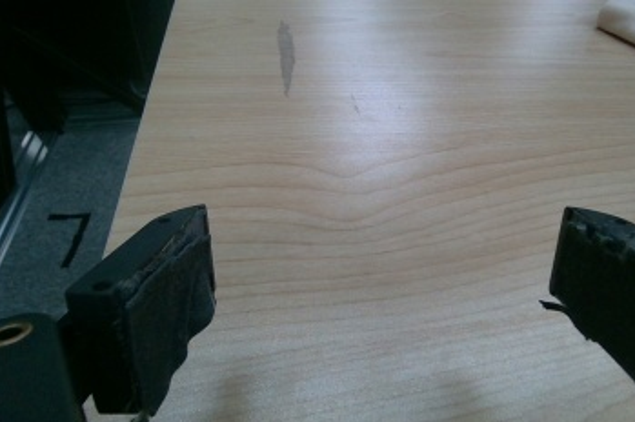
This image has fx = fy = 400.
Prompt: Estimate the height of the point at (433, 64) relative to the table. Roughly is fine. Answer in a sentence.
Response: Its height is 0 inches.

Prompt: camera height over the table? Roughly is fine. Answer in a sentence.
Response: The camera is at 5 inches.

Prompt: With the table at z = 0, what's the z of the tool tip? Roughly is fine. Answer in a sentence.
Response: The drop is 1 inch.

